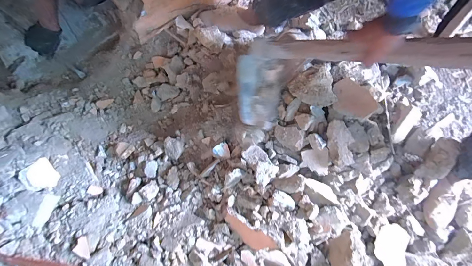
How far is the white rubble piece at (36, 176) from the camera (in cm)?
79.8
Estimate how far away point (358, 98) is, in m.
0.724
